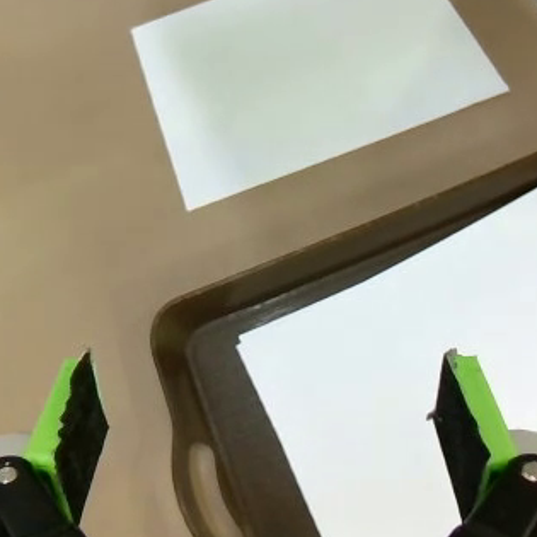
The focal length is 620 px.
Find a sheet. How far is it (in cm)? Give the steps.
Location: (280, 75)
Opposite edges: (160, 120), (456, 12)
Size in the image = sqrt((456 - 160)^2 + (120 - 12)^2) = 315 px
True size ≈ 29.5 cm
Distance = focal length * true size / size in the image = 620 * 29.5 / 315 = 58.1 cm
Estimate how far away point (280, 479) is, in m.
0.395
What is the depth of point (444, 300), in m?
0.434
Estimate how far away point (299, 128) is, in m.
0.518
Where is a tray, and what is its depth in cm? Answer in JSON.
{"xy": [219, 416], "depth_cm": 42.0}
